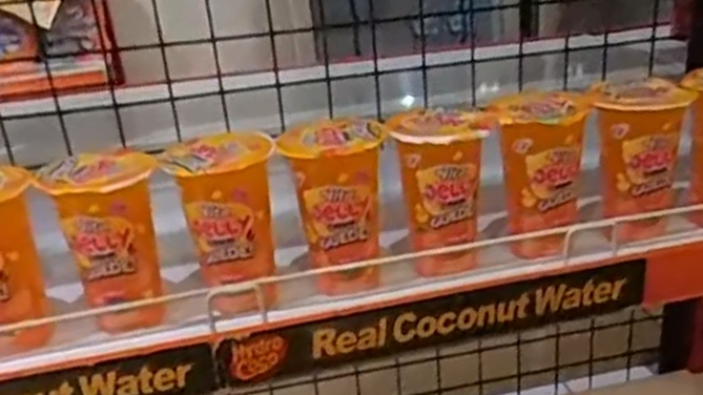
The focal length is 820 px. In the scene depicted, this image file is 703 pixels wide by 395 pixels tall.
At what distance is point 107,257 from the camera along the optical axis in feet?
1.69

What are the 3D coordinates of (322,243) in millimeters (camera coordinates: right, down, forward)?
(-19, 30, 539)

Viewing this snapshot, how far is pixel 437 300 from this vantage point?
1.743 feet

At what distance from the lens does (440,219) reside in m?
0.55

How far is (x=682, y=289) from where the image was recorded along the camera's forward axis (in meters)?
0.57

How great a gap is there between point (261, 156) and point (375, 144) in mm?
72

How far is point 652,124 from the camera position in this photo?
1.801ft

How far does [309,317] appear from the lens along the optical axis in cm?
51.6

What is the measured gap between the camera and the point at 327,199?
1.717ft

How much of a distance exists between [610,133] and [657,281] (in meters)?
0.11

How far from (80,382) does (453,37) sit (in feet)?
1.72

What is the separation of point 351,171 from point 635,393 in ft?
2.15

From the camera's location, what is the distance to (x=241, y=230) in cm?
52.4

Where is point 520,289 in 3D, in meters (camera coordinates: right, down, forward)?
(0.113, 0.062, 0.541)

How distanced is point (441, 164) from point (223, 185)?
0.460 feet

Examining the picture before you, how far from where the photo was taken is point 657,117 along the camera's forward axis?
0.55 m

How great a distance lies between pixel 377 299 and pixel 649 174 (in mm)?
212

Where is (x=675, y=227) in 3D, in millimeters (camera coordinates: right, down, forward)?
(240, 22, 594)
